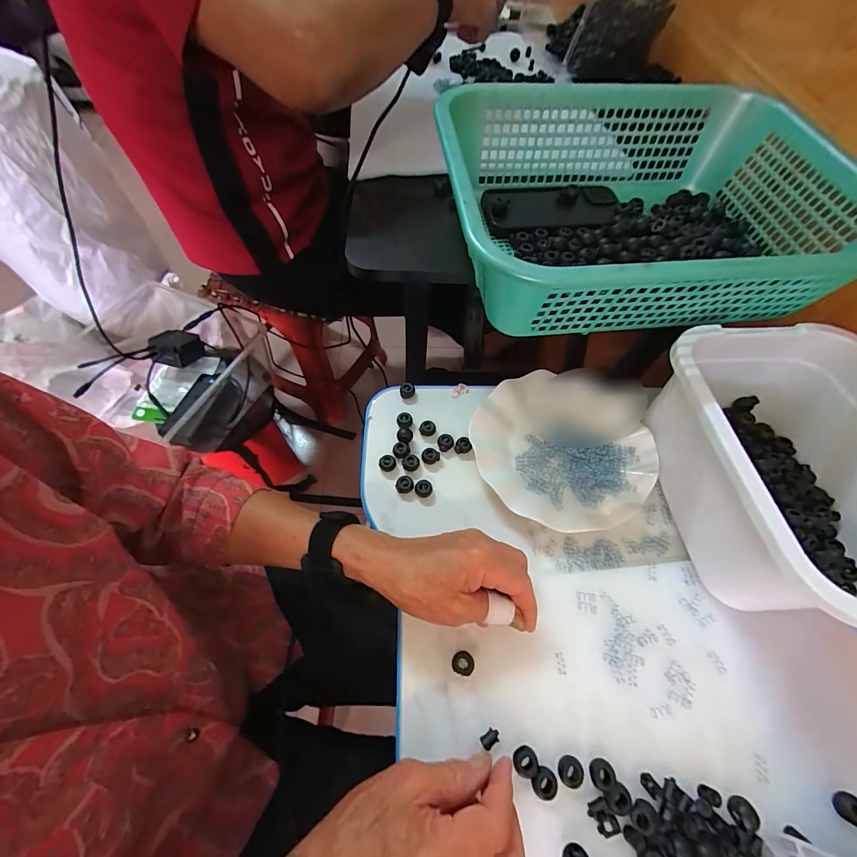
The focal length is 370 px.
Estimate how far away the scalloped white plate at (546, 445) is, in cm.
39.2
